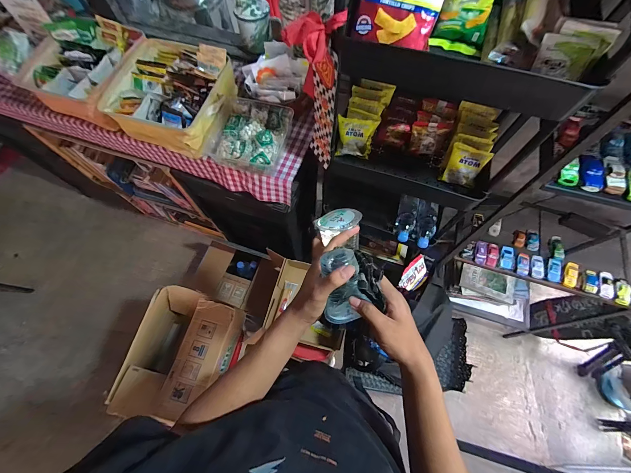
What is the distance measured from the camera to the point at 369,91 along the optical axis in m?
0.74

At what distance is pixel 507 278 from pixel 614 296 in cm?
37.9

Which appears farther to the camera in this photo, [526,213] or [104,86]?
[526,213]

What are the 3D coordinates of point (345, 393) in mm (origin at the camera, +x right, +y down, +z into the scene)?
(49, 262, 451)

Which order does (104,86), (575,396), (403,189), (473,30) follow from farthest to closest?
(575,396), (403,189), (104,86), (473,30)

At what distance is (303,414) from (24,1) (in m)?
1.41

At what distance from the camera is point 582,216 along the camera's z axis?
92.3cm

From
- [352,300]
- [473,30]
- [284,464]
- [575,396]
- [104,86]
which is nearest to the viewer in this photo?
[284,464]

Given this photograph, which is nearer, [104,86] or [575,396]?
[104,86]

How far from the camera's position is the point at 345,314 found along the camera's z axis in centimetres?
38.0

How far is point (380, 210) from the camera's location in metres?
1.02

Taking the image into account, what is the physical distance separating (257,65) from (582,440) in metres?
2.13

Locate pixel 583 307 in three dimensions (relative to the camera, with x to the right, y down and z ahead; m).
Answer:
(1.290, 0.340, 1.301)

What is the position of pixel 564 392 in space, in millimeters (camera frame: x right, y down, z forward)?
(1266, 792, 1373)

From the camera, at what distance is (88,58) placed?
798mm

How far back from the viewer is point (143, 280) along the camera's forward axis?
1.66 metres

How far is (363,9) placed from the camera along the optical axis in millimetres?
470

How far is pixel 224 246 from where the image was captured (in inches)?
51.34

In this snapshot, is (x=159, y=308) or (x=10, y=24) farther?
(x=10, y=24)

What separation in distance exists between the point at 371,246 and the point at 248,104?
0.77 metres

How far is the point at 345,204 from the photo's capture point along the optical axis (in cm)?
102.0

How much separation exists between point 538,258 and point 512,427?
945 mm

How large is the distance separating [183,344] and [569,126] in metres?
1.11
